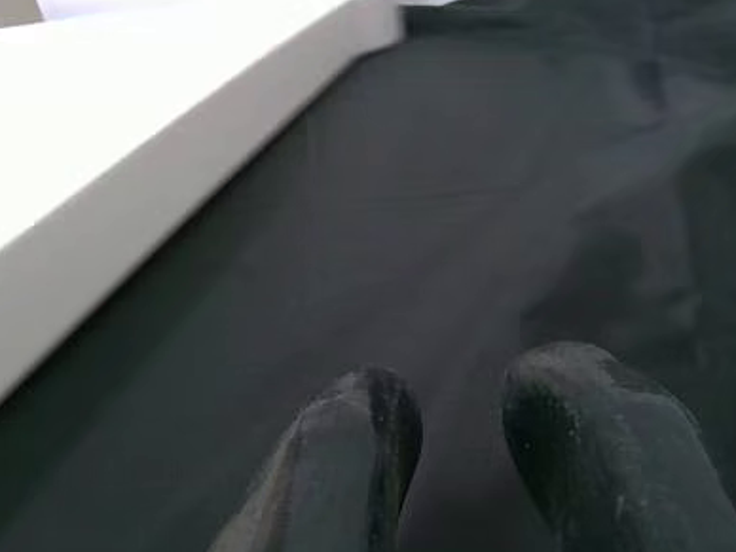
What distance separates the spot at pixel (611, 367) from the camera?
3.3 inches.

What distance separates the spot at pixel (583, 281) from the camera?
7.0 inches.

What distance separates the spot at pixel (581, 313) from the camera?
6.8 inches.

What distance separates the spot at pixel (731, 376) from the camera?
5.9 inches.

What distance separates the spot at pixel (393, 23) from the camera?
16.3 inches.

